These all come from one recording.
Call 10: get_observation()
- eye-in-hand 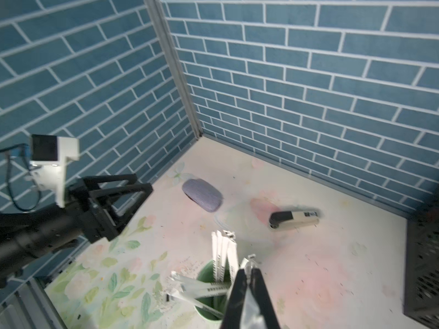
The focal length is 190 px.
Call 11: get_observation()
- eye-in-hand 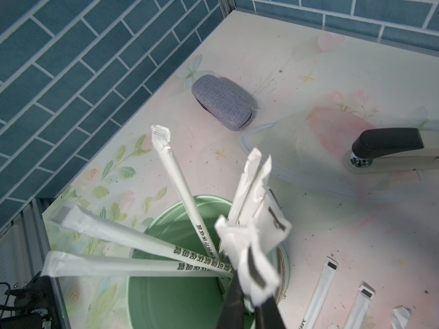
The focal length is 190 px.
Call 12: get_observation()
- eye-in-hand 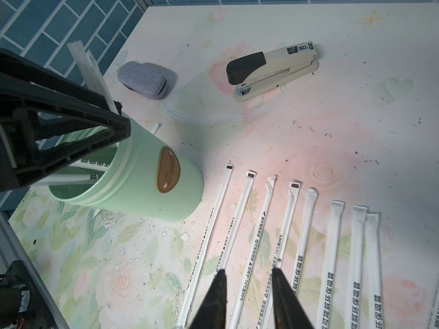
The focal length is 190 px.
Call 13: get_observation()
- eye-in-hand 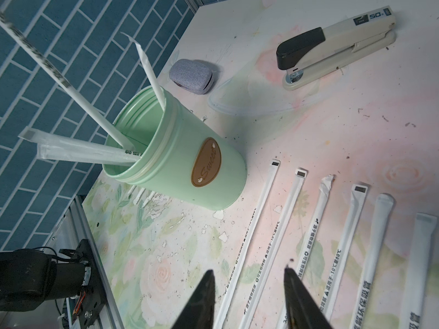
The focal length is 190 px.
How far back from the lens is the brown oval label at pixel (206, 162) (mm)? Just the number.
219
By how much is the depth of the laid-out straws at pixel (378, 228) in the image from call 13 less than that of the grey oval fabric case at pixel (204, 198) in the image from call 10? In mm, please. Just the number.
439
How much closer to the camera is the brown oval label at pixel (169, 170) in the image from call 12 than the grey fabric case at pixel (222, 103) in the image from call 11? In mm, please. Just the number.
109
